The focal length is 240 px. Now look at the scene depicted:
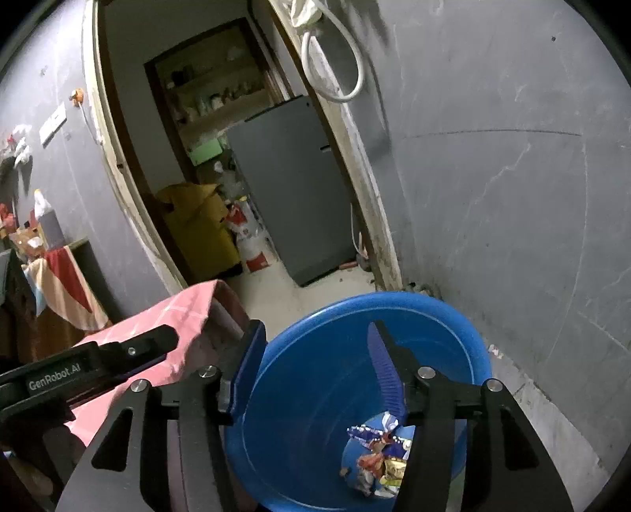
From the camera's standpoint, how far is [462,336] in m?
0.186

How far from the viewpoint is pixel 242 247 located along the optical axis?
163.9 centimetres

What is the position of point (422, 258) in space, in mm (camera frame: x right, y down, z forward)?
(399, -15, 826)

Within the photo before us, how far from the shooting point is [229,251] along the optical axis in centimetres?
164.5

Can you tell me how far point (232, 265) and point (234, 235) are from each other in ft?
0.719

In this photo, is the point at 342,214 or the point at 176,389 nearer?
the point at 176,389

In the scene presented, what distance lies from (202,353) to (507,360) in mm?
719

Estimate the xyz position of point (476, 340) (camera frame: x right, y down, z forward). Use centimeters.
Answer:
(14.1, 6.8, 16.7)

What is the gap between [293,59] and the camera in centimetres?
62.5

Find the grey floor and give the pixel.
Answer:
(560,425)

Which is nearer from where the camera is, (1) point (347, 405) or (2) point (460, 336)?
(2) point (460, 336)

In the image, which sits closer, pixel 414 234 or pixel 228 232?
pixel 414 234

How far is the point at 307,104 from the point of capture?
0.938m

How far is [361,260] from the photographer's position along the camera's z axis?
46.67 inches

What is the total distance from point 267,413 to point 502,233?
21.22 inches

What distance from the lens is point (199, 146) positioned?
1539 millimetres

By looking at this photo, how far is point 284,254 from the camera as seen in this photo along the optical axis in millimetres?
1147

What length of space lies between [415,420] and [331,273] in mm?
1216
